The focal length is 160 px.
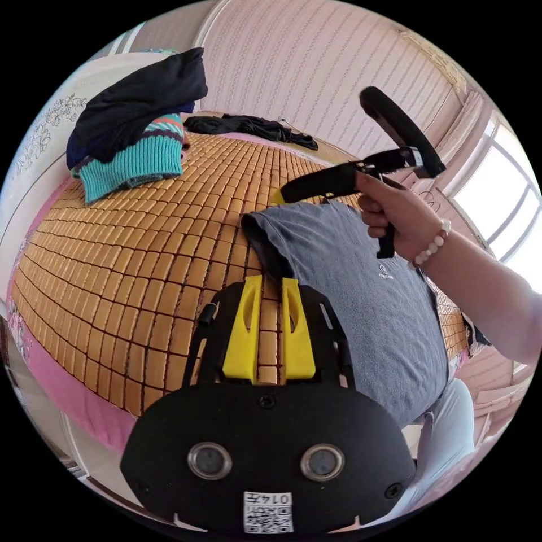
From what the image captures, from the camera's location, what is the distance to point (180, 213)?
0.250 metres

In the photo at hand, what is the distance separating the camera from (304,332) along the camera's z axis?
0.255 ft

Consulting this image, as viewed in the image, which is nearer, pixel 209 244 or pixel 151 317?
pixel 151 317

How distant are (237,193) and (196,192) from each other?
9.2 centimetres

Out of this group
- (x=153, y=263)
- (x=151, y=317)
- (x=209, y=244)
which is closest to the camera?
(x=151, y=317)

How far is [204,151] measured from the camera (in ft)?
1.344

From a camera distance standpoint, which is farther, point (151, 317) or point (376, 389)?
point (376, 389)

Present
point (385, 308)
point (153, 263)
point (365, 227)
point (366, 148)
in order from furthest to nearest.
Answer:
1. point (366, 148)
2. point (365, 227)
3. point (385, 308)
4. point (153, 263)

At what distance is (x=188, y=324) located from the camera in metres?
0.170

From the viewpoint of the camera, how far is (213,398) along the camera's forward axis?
0.146 feet

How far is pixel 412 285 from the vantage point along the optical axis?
0.365 meters

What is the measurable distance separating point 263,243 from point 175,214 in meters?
0.174

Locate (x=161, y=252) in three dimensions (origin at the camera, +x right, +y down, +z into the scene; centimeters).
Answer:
(-16.7, -3.6, 20.1)

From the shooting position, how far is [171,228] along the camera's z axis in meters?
0.226

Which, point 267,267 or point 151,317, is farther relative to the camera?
point 267,267

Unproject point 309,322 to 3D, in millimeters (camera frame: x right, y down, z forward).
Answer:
(20, 25, 83)

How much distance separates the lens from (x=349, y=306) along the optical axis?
251mm

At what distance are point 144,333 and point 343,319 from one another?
0.280m

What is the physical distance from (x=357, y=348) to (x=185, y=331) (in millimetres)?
247

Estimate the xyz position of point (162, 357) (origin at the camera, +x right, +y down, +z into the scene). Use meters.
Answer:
(-0.125, 0.092, 0.141)

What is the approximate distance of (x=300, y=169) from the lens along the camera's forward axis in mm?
519

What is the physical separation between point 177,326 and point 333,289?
238mm

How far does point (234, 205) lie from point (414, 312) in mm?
504
